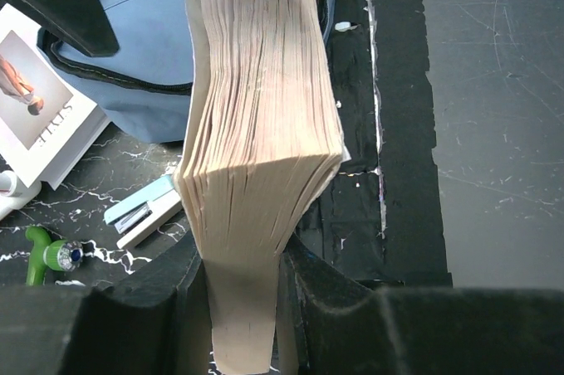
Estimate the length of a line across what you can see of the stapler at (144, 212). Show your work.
Real size ≈ 4.8 cm
Edge pixels: (134, 194), (155, 229)
Size in pixels = √((155 − 134)² + (229 − 194)²) = 41 px
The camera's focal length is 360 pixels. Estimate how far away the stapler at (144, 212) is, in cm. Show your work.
Depth = focal length × real size ÷ size in pixels = 360 × 4.8 ÷ 41 = 42.1 cm
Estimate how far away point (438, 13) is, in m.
0.37
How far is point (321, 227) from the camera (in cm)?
38.6
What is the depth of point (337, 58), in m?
0.40
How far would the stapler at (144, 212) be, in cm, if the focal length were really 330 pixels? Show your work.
Depth = focal length × real size ÷ size in pixels = 330 × 4.8 ÷ 41 = 38.6 cm
